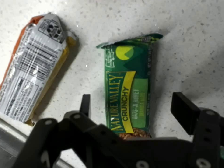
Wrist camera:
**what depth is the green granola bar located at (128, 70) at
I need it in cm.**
Its depth is about 14.6 cm.

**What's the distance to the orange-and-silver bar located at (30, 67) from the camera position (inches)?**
I'd estimate 5.6 in.

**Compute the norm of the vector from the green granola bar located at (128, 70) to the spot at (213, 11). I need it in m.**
Somewhere around 0.081 m.

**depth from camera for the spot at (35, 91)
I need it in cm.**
The depth is 15.1 cm.

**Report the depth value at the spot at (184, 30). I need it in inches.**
It's roughly 5.9 in from the lens.

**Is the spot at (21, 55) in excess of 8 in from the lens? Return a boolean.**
False

